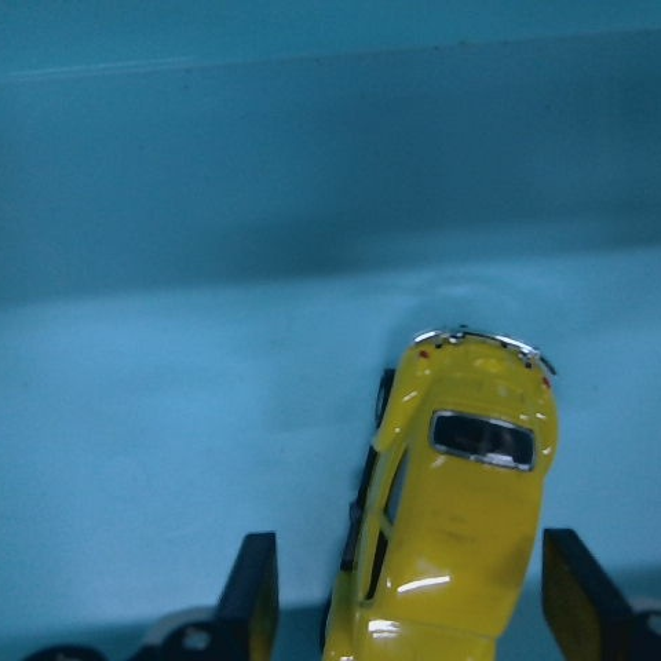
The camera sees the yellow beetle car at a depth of 6in.
